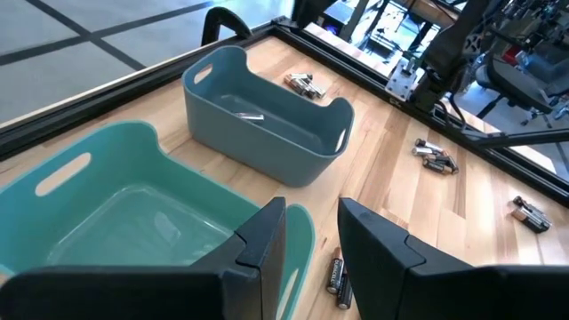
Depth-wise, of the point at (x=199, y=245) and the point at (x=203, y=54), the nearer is the point at (x=199, y=245).
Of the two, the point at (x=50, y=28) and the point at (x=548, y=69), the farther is the point at (x=548, y=69).
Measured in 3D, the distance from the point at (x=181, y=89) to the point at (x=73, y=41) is 5.9 ft.
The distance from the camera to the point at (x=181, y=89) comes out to 1.4 ft.
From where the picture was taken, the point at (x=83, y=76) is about 5.1 ft away.
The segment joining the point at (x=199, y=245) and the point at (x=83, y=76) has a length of 5.6 ft.
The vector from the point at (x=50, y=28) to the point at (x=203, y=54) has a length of 6.2 ft.
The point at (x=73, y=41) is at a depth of 5.6 ft.
